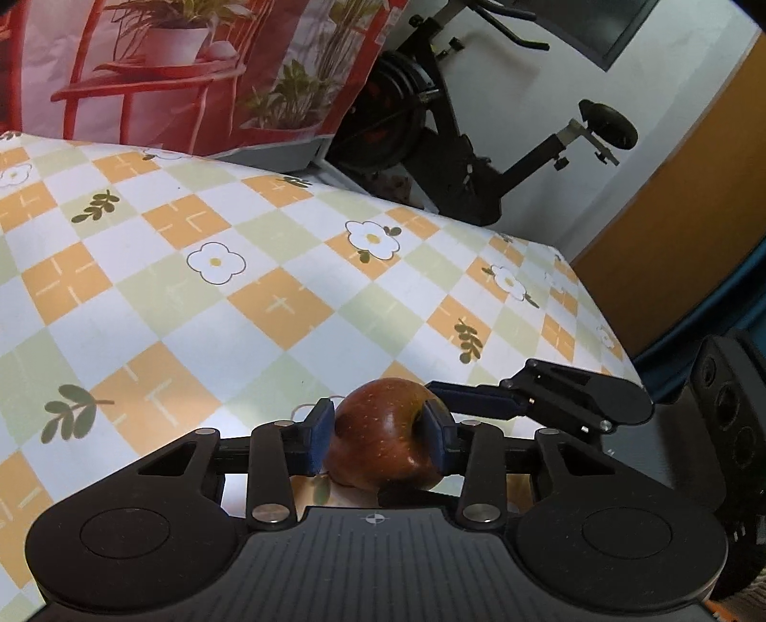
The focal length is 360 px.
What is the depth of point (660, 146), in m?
0.89
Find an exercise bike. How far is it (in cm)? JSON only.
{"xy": [384, 132], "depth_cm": 116.1}
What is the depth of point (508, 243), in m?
0.49
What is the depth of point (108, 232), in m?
0.20
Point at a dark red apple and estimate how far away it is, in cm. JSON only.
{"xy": [378, 443], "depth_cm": 14.7}
